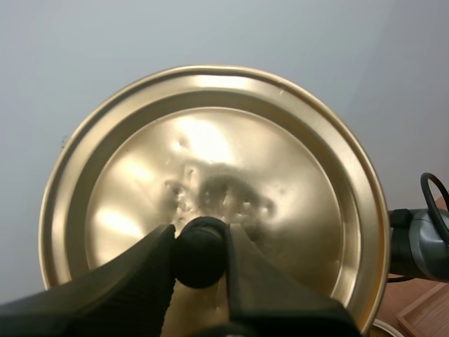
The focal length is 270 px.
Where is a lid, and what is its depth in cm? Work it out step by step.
Position in the image: (233, 144)
Opposite edges: (56, 164), (385, 211)
Size in the image = √((385 - 56)² + (211 - 164)²) = 332 px
Actual size ≈ 16.5 cm
Distance from the camera = focal length · actual size / size in the image = 270 · 16.5 / 332 = 13.4 cm
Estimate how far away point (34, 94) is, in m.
0.36
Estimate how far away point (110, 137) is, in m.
0.14
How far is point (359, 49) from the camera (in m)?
0.45
